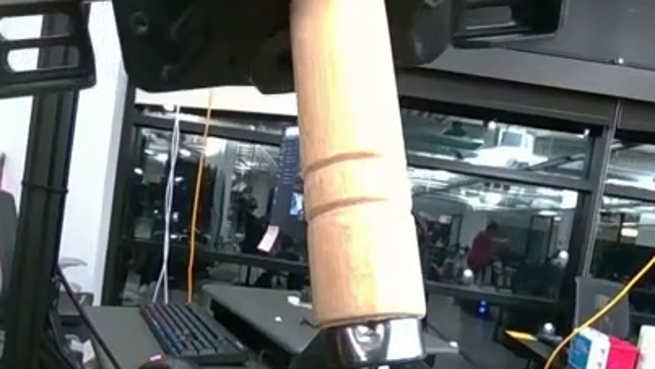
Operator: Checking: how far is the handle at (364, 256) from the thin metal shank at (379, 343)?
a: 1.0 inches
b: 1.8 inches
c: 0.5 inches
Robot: c
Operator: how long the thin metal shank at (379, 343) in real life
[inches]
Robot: 0.5 inches.
